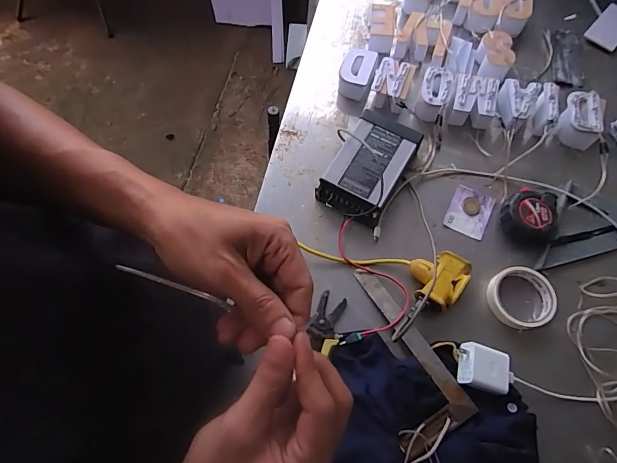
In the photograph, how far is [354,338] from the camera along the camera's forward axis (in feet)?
1.90

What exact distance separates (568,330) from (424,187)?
0.994 feet

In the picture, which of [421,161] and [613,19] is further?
[613,19]

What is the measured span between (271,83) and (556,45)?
1210 mm

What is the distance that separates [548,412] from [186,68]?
1.96m

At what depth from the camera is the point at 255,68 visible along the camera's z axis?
1.79m

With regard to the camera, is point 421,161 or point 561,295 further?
point 421,161

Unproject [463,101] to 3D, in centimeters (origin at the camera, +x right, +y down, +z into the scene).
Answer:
(27.3, -22.9, 70.2)

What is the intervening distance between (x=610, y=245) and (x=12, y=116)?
79.5cm

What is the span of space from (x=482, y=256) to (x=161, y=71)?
183.8cm

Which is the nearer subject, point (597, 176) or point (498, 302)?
point (498, 302)

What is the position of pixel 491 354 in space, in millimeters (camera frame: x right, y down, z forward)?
(247, 166, 540)

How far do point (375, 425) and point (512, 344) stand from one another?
9.25 inches

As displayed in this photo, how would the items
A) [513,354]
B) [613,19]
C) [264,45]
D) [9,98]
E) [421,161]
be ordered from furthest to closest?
[264,45]
[613,19]
[421,161]
[513,354]
[9,98]

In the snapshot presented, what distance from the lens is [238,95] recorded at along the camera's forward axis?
5.795ft

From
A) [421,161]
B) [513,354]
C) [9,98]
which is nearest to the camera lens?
[9,98]

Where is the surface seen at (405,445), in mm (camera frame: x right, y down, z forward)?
(121, 268, 499)

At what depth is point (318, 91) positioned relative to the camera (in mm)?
768

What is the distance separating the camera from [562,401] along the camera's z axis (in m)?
0.56

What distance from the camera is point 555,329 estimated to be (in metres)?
0.59

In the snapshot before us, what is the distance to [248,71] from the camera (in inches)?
70.81

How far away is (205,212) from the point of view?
10.00 inches

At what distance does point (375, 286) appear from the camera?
61.7 cm
